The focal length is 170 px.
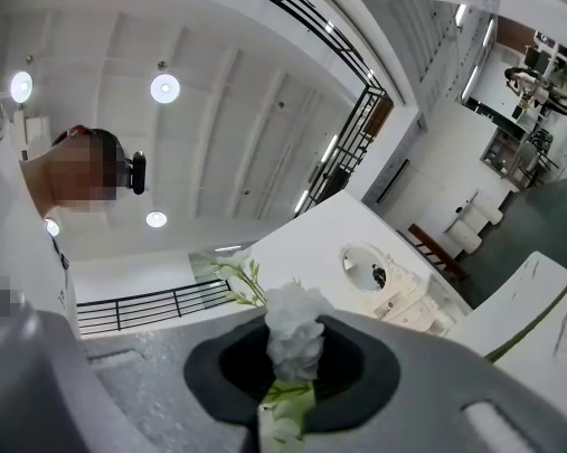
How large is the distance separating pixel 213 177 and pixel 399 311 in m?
5.829

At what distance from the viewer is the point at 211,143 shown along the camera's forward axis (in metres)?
4.578

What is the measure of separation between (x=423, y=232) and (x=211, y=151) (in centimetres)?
566.8

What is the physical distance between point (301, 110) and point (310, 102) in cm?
43.3

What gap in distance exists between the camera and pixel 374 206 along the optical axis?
3815 mm

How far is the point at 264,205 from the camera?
7166 millimetres

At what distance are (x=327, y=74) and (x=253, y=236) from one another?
229.21 inches

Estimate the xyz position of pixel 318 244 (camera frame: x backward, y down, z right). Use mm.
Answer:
(-2196, 238, 456)

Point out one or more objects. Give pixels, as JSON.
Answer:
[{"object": "loose green stem", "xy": [529, 324]}, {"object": "white bloom", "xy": [294, 334]}]

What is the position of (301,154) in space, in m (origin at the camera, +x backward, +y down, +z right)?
(-6.365, -2.838, 0.692)

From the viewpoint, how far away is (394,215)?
3.551 m

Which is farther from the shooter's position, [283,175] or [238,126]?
[283,175]

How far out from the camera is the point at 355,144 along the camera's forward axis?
3.778 metres

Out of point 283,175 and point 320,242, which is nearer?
point 320,242

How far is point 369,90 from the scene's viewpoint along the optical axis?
2889 mm

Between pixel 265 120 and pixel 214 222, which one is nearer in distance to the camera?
pixel 265 120

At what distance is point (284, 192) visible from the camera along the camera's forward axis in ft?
23.737

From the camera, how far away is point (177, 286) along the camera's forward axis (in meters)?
4.099
